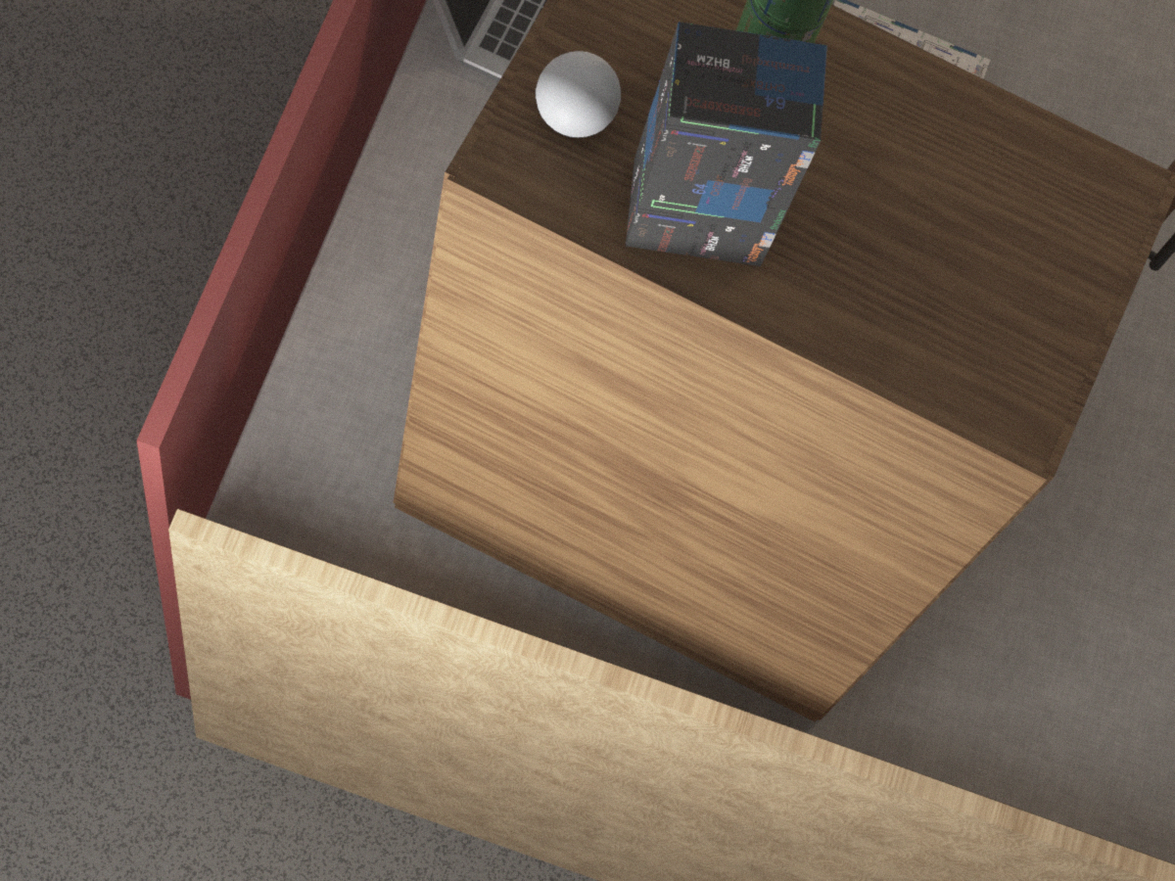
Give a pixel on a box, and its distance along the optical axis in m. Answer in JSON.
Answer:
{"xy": [726, 143], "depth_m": 1.316}

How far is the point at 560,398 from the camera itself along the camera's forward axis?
5.498 ft

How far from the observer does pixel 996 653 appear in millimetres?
2091

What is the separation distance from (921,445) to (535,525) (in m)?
0.540

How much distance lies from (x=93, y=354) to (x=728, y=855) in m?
1.068

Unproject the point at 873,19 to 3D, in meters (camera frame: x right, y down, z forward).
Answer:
(0.305, -0.448, 2.321)

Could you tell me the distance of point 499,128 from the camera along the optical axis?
1.474 metres

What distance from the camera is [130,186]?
2888mm

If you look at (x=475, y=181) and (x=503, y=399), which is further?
(x=503, y=399)

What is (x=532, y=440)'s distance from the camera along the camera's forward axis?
1.771 meters

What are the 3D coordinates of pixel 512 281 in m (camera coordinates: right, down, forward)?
(-0.053, -0.112, 1.541)

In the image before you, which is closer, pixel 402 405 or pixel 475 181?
pixel 475 181

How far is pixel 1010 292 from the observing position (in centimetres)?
148.1

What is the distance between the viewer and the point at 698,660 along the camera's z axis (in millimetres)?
2042

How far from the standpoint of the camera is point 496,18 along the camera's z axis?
2.257 metres

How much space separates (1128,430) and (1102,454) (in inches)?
1.62

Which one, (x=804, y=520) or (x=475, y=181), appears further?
(x=804, y=520)

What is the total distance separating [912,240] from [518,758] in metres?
0.932
